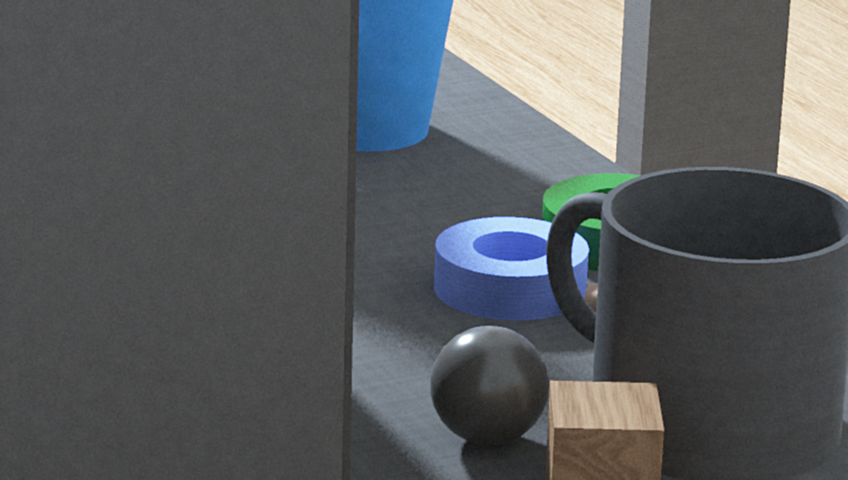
the block at x=604, y=431 camera range: 38.7 inches
estimated depth of the mug at x=719, y=319: 39.5 inches
deeper object, the ball at x=489, y=385 vs the spot at pixel x=244, y=30: the ball at x=489, y=385
the spot at pixel x=825, y=291-the spot at pixel x=768, y=59 closer to camera: the spot at pixel x=825, y=291
distance between the spot at pixel x=57, y=96 and the ball at x=489, y=385: 9.6 inches
viewer distance to the spot at pixel x=815, y=411: 40.6 inches
